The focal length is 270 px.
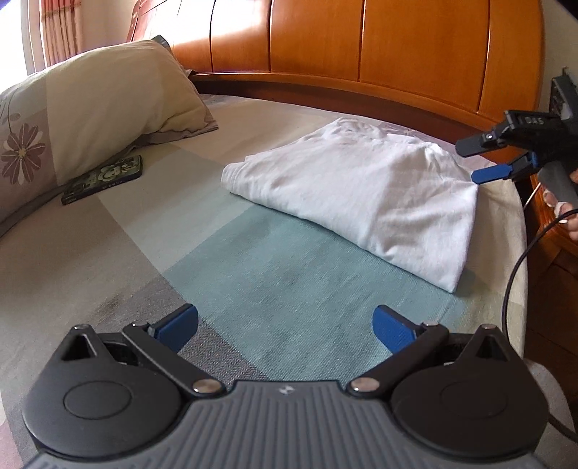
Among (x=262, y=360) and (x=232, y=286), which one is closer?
(x=262, y=360)

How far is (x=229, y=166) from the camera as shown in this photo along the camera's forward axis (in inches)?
12.33

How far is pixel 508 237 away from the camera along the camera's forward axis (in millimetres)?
241

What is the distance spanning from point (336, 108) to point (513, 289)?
518 mm

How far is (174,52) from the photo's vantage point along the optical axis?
2.612ft

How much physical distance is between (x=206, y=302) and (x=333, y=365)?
0.110m

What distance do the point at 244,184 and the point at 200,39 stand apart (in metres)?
0.778

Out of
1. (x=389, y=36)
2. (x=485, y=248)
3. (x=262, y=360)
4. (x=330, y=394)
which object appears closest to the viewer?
(x=330, y=394)

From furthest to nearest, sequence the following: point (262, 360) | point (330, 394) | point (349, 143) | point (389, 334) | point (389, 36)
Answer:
point (389, 36)
point (349, 143)
point (262, 360)
point (389, 334)
point (330, 394)

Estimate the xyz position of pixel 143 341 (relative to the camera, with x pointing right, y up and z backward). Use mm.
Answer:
(-50, -34, -80)

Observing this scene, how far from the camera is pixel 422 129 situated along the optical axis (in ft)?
1.492

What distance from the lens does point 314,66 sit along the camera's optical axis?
53.2 centimetres

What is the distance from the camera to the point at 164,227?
0.918 ft

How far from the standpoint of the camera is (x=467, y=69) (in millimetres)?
326

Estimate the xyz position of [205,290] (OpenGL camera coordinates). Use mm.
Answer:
(-68, -39, -217)

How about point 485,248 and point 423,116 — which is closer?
point 485,248

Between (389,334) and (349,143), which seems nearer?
(389,334)

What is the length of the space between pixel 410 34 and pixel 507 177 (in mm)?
339

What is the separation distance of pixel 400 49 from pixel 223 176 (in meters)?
0.432

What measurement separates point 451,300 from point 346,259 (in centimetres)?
10.1

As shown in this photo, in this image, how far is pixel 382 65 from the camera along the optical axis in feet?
1.428

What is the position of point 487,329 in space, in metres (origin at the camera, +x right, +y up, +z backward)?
(0.077, -0.033, -0.078)

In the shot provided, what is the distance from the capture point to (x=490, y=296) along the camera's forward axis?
19.1 centimetres
